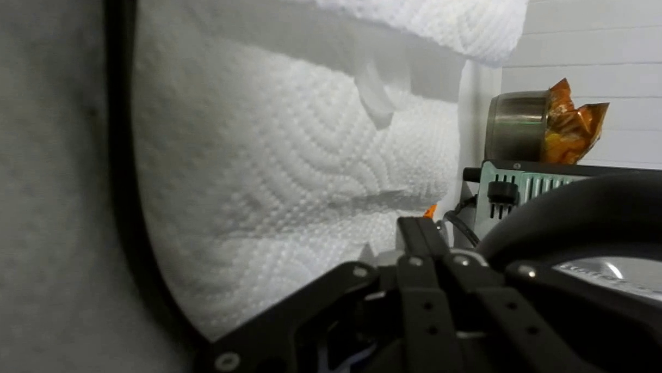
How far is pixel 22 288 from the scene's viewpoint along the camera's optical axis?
71mm

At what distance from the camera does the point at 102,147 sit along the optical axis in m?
0.082

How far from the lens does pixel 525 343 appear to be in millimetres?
81

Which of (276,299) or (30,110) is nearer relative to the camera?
(30,110)

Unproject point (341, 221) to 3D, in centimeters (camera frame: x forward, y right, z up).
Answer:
(14.6, 0.4, -1.3)

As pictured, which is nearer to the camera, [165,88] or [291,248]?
[165,88]

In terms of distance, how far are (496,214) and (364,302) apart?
1.043 ft

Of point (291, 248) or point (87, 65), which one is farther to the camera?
point (291, 248)

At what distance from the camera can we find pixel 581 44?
990 mm

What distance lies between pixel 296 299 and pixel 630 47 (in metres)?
1.171

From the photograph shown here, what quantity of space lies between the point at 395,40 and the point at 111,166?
9.7cm

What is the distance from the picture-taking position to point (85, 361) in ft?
0.273

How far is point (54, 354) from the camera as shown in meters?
0.077

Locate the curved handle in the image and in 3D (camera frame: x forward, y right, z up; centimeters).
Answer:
(591, 210), at (14.5, 9.6, -0.9)

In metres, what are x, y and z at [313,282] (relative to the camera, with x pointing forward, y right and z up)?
(0.112, -0.005, -0.027)

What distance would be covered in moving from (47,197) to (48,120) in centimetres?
1.4

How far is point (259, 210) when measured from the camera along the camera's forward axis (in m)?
0.109

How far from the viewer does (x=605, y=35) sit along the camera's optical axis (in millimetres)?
967
